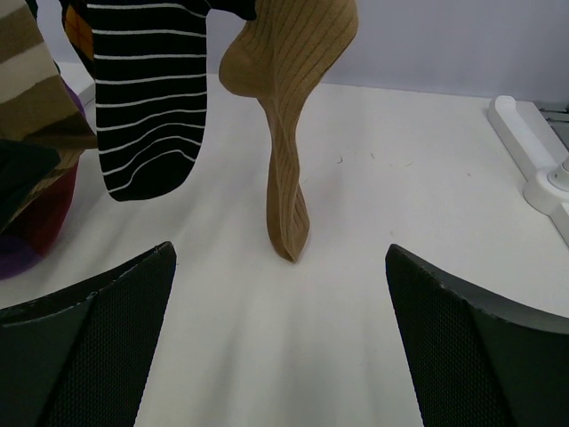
which way from the black-white striped sock at (147,107) are the jaws in the image, right or left?
Right

If the black-white striped sock at (147,107) were picked up and set down at the tan sock at (284,116), which way would it have moved across the image: left or right?
Right

